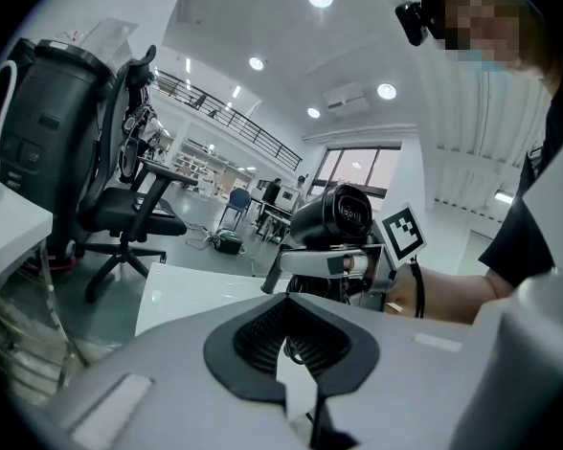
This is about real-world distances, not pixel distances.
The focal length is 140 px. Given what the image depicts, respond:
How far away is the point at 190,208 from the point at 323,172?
5186mm

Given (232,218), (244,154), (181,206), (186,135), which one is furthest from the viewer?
(244,154)

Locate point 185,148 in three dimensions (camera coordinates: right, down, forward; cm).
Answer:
(-341.4, -269.4, 423.6)

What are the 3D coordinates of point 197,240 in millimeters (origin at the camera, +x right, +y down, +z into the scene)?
(-989, 186, 1567)

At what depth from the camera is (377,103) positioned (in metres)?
3.09

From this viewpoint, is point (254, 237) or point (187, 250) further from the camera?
point (254, 237)

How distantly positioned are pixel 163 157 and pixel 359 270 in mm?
5517

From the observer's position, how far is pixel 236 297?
0.37 metres

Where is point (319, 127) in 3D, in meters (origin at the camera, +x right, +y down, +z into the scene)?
(1.622, -4.225, 5.455)

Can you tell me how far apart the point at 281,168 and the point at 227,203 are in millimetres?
4149

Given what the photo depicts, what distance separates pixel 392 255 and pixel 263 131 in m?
6.38

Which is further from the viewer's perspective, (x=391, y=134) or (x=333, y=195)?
(x=391, y=134)

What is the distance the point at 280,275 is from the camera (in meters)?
0.46

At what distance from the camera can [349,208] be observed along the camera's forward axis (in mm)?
145

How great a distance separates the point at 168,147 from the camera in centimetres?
367.3

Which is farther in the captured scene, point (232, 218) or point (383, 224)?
point (232, 218)

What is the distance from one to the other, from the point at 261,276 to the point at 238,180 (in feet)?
15.68

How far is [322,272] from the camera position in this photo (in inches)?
6.14

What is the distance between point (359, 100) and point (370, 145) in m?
1.63

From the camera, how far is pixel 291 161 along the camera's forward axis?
632.1 centimetres

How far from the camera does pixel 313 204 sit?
0.17 m

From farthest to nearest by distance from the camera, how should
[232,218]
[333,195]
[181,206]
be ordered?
1. [232,218]
2. [181,206]
3. [333,195]

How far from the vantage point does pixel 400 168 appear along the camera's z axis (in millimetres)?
3193
